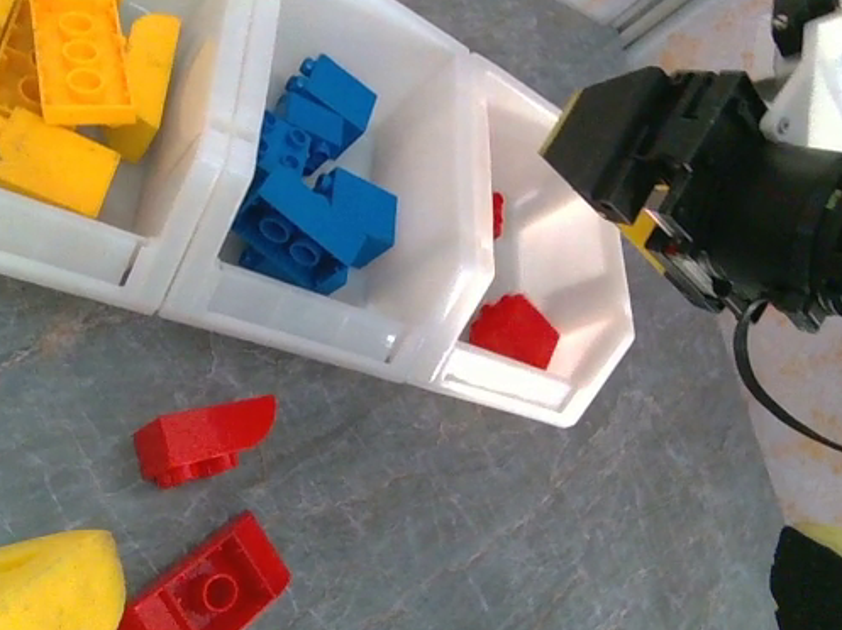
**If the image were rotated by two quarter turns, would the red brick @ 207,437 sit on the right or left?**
right

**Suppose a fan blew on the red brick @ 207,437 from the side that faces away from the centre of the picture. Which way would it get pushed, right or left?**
right

